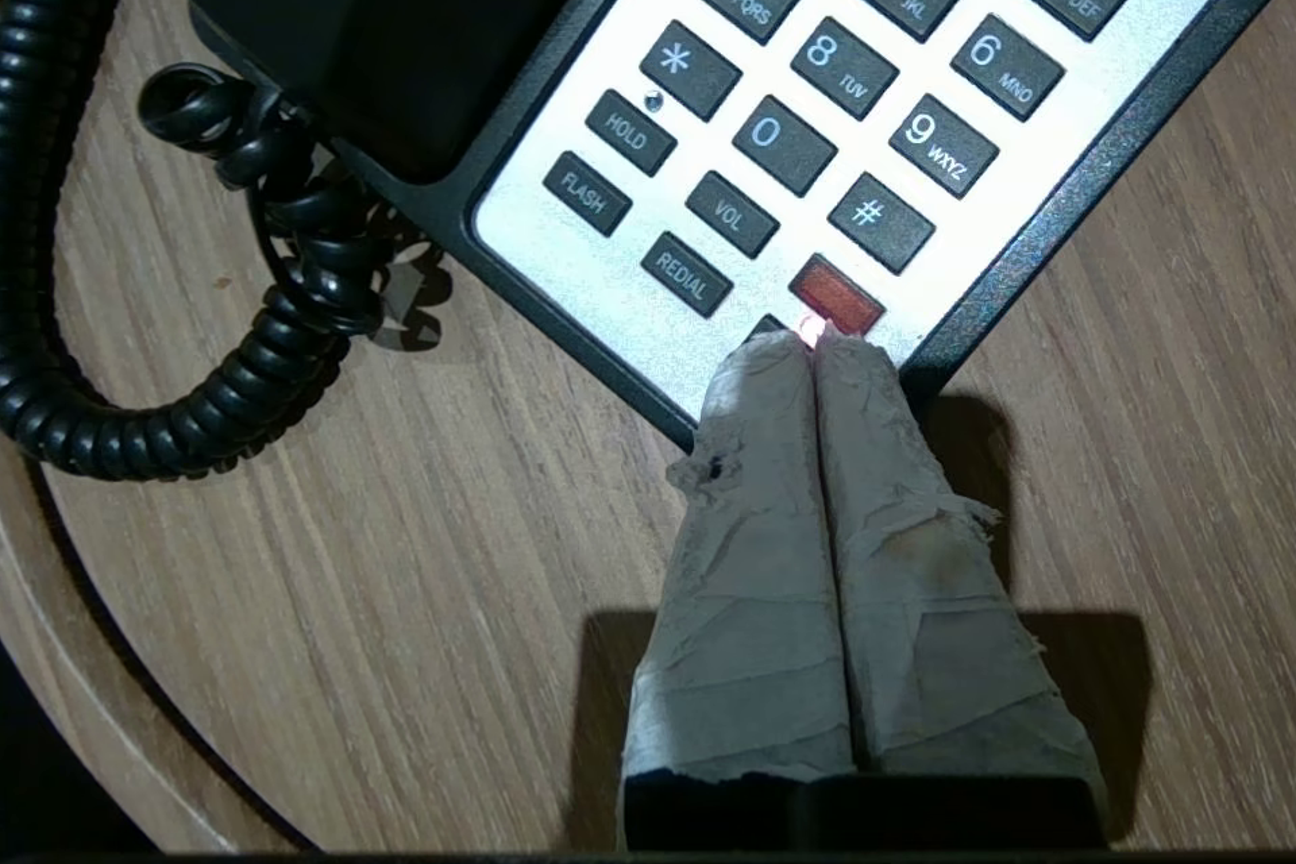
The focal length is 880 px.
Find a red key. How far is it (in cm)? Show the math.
Pixel: (839, 297)
Edge pixels: (800, 269), (871, 328)
Apparent size = sqrt((871 - 800)^2 + (328 - 269)^2) = 92 px
Real size ≈ 1.5 cm
Distance = focal length * real size / apparent size = 880 * 1.5 / 92 = 14.3 cm
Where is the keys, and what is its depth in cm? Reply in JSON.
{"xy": [843, 72], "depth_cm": 13.9}
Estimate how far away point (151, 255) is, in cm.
19.3
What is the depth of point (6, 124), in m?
0.18
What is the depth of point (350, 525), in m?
0.19
